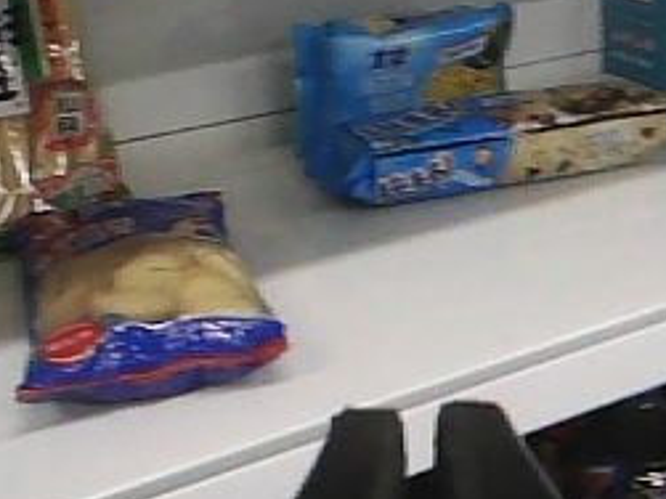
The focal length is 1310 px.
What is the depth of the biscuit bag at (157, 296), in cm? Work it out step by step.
Real span: about 10.9 cm
Edge pixels: (29, 310), (256, 287)
Span in pixels = sqrt((256 - 29)^2 + (310 - 287)^2) = 228 px
Depth = focal length * real span / span in pixels = 1310 * 10.9 / 228 = 62.6 cm
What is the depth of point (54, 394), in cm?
55.3
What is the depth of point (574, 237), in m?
0.722
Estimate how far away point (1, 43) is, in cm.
73.5
